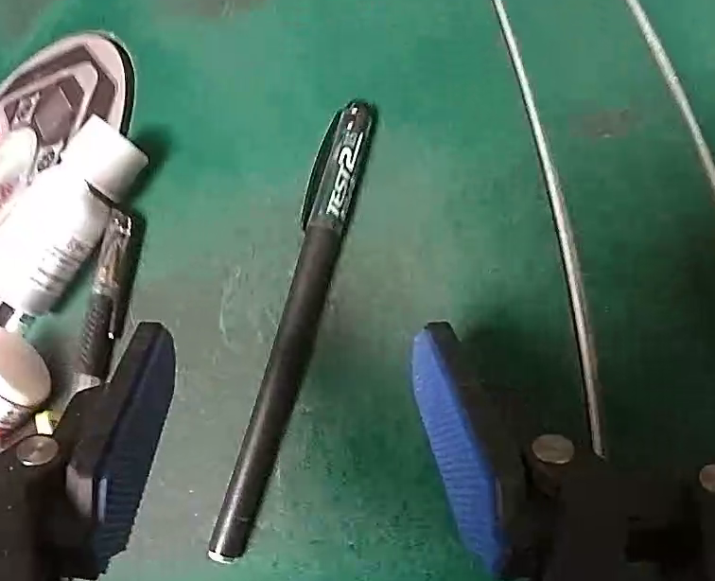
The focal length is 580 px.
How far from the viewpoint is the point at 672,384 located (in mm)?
123

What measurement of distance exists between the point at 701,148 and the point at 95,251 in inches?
8.46

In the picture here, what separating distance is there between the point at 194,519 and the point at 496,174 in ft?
0.437

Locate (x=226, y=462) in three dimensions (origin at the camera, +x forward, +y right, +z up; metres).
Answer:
(0.163, -0.037, -0.051)

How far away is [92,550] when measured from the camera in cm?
6.9

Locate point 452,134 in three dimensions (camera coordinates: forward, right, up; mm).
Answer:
(170, 29, 46)

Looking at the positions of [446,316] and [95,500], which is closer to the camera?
[95,500]

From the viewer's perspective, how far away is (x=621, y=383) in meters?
0.128

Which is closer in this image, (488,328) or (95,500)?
(95,500)

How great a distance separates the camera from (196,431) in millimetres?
170

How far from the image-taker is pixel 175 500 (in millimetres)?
165

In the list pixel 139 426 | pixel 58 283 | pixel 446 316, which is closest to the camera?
pixel 139 426

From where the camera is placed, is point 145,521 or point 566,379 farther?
point 145,521

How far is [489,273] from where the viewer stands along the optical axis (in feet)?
0.497

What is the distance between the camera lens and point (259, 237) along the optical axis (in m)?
0.186

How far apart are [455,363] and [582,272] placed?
0.053m

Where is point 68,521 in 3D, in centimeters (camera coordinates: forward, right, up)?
(7.1, -3.9, -3.5)

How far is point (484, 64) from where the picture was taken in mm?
173

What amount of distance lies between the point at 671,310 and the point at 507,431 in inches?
2.63

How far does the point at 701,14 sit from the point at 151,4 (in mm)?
264

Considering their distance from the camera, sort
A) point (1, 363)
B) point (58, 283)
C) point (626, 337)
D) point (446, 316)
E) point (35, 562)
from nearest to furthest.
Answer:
point (35, 562)
point (626, 337)
point (446, 316)
point (1, 363)
point (58, 283)

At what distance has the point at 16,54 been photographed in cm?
33.0

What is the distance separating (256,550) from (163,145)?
0.160 m
